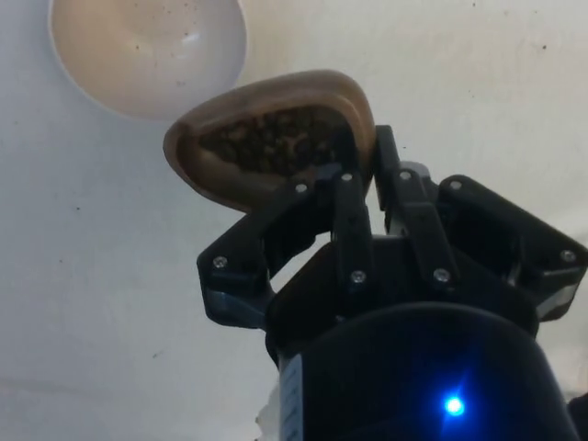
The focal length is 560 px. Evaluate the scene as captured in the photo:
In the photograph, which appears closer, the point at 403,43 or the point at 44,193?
the point at 403,43

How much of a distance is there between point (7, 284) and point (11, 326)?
0.07 metres

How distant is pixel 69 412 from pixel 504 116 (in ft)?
1.98

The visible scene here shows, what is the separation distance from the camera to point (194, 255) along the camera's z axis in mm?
544

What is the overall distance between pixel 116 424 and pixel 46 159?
1.360 feet

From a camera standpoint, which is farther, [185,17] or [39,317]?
[39,317]

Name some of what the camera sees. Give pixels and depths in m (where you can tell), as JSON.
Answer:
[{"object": "cup", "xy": [276, 138]}, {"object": "bowl", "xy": [148, 50], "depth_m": 0.396}]

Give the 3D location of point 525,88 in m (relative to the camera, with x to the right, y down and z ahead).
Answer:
(0.187, -0.116, 0.461)

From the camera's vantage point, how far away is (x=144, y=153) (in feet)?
1.51

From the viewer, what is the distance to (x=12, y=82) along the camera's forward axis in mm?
410

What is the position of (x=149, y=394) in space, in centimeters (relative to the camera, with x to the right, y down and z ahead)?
(-18.0, 20.2, 69.2)

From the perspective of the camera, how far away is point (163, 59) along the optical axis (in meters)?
0.40

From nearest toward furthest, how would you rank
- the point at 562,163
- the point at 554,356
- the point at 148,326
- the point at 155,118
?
the point at 155,118 → the point at 562,163 → the point at 148,326 → the point at 554,356

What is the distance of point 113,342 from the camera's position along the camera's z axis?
618 mm

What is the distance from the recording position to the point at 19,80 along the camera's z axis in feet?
1.34

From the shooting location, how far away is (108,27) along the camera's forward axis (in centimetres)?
37.8

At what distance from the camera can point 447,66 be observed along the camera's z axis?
0.44 metres

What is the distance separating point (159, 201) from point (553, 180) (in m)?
0.37
